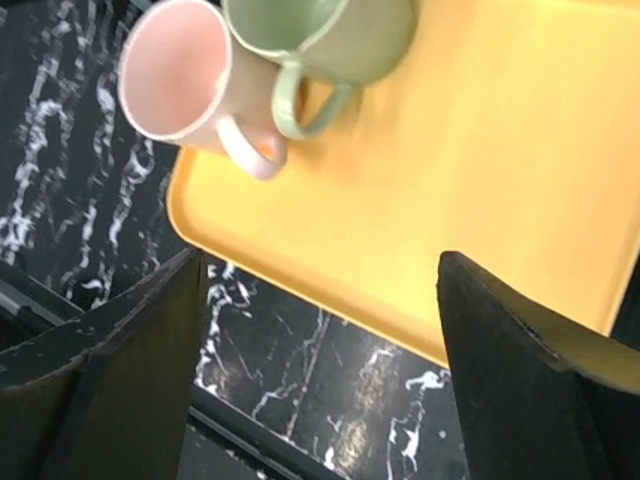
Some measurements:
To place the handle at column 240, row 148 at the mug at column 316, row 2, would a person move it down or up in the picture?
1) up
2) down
1
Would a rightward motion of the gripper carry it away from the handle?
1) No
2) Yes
2
